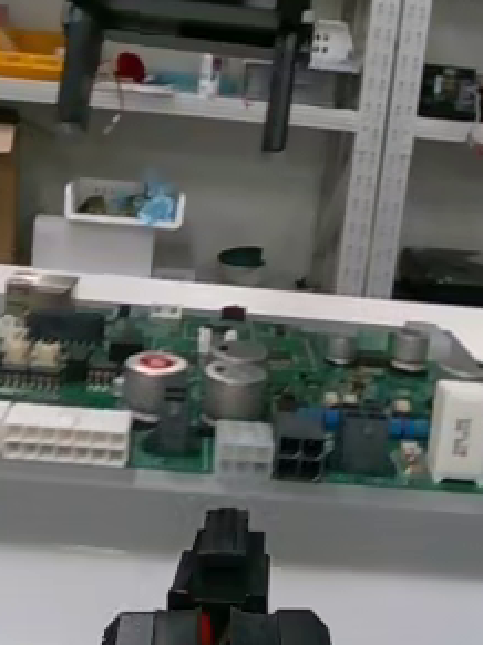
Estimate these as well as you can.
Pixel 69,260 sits 279 centimeters from the camera.
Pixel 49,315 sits 32 centimeters from the camera.
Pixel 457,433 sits 23 centimeters from the camera.
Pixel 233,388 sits 25 centimeters from the camera.
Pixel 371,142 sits 264 centimeters from the camera.
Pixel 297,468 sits 23 centimeters from the camera.
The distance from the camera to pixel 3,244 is 270 centimeters.
